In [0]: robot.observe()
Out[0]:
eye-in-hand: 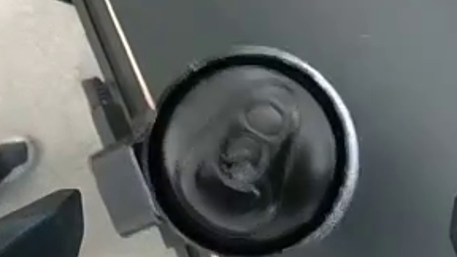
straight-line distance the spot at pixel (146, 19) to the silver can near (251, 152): 0.197 m.
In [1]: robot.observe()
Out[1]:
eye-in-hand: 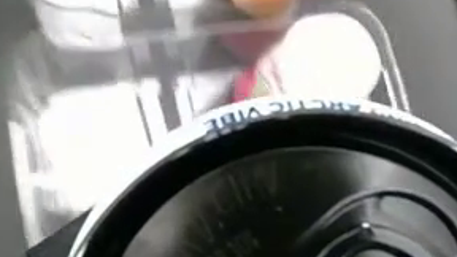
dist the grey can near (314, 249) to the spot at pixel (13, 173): 0.347 m.
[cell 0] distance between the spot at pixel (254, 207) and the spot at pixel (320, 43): 0.172 m.
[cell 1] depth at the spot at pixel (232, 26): 0.449 m.
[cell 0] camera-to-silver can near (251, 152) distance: 0.131 m.
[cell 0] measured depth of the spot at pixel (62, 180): 1.269 m.
